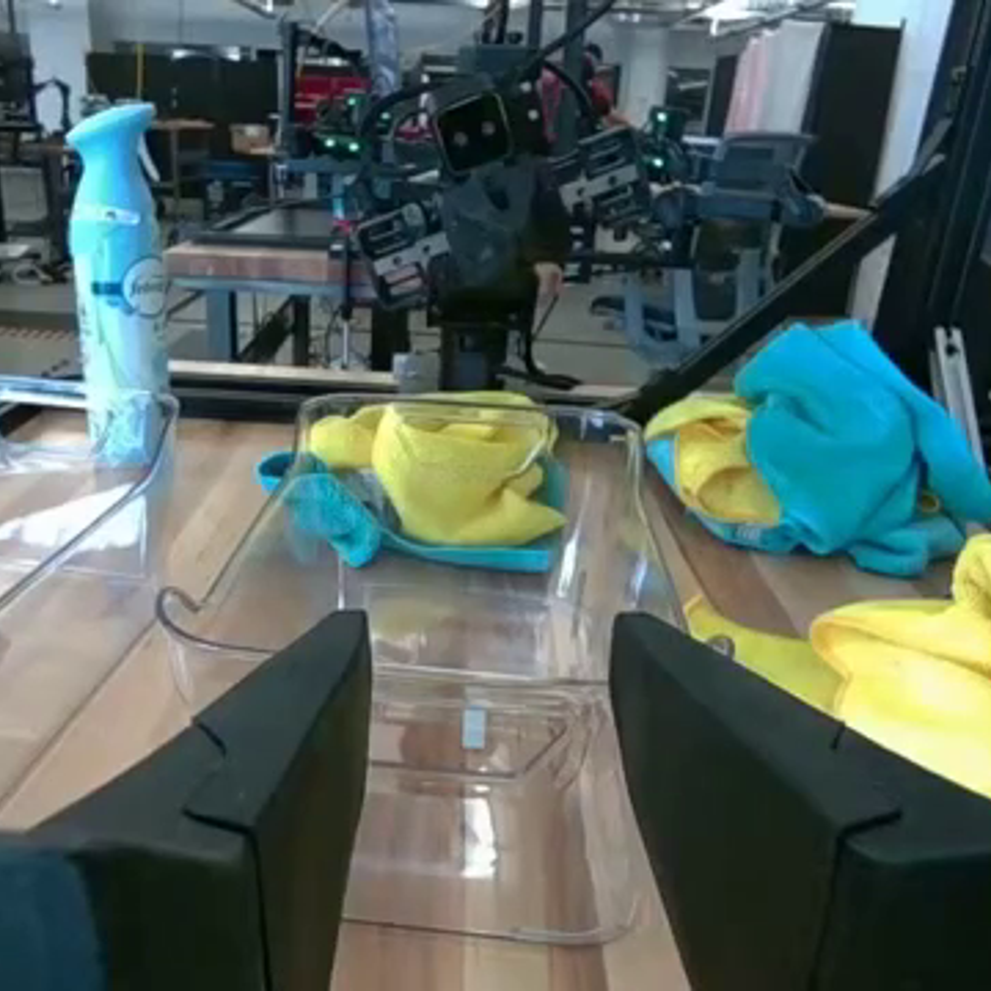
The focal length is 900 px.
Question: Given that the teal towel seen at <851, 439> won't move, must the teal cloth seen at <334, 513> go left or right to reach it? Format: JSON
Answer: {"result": "right"}

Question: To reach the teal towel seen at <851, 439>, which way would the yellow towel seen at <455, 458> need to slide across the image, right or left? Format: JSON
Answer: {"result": "right"}

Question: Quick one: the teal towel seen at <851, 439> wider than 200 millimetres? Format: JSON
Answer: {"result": false}

